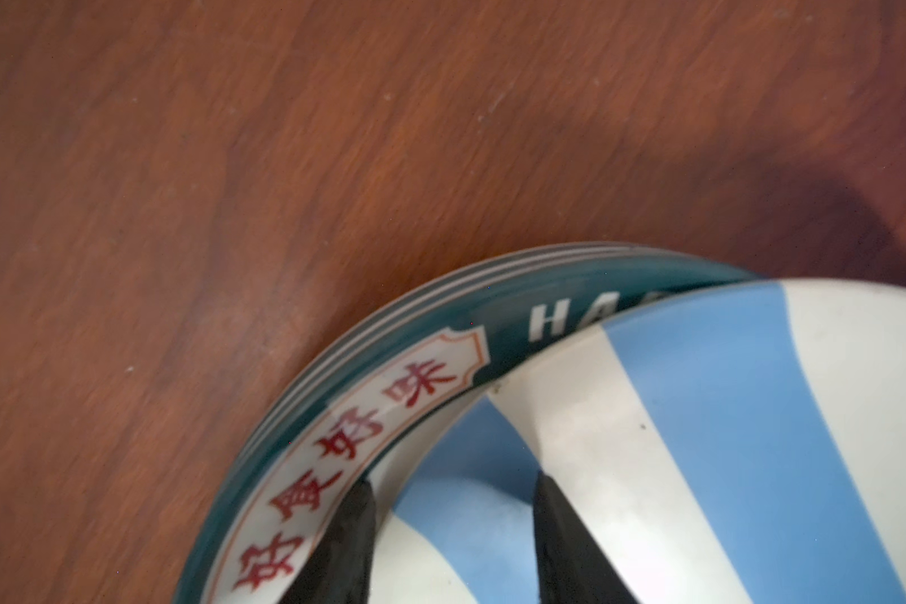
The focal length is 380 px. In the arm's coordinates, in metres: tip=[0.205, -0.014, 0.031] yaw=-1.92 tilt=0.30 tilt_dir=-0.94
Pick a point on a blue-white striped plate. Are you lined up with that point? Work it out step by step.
Blue-white striped plate: at (765, 433)
Spot straight below the gripper: (454, 499)
Offset right in the picture ≈ 0.070 m
Offset up in the picture ≈ 0.019 m
Picture right, in the arm's axes = (cos(yaw), sin(yaw)) = (cos(-1.92), sin(-1.92)) = (-0.342, -0.940)
Picture up, in the arm's axes = (-sin(yaw), cos(yaw)) = (0.940, -0.342)
Move = offset right × picture right + offset up × picture up = 0.070 × (-0.342, -0.940) + 0.019 × (0.940, -0.342) = (-0.006, -0.072) m
Target = tip + move = (0.205, -0.014) + (-0.006, -0.072) = (0.199, -0.086) m
Distance to move = √((-0.006)² + (-0.072)²) = 0.072 m
Lined up (within 0.02 m)? 0.072 ≥ 0.02, so no
